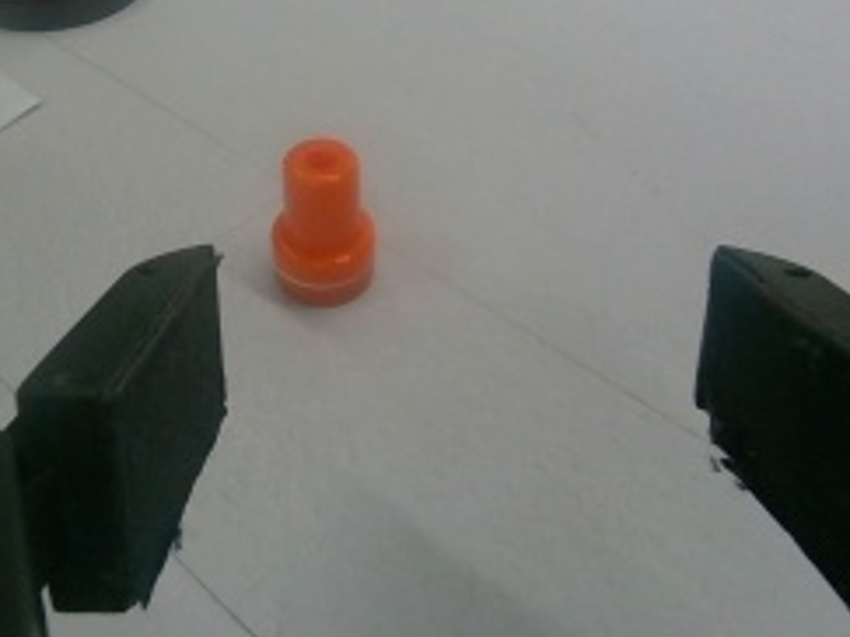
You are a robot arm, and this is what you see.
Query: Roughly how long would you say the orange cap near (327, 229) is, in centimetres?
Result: around 4.0 cm
